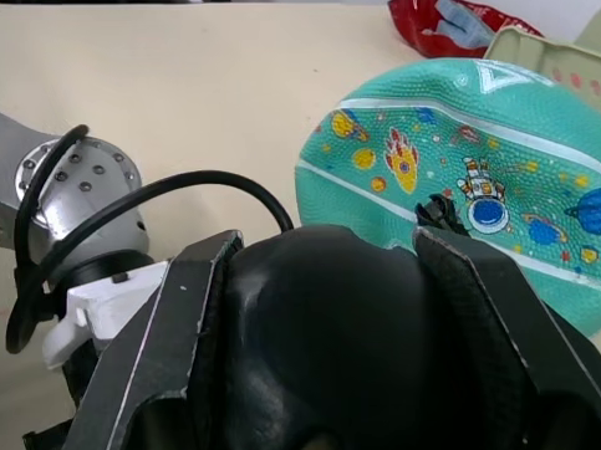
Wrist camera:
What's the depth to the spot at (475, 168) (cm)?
23.6 centimetres.
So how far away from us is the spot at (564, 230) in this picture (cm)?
21.7 centimetres.
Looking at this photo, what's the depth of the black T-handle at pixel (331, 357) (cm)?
6.7 centimetres.
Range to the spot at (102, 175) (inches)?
9.3 inches.
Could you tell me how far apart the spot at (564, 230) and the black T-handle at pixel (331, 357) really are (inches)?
7.4 inches.
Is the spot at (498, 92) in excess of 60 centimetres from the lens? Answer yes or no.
No.
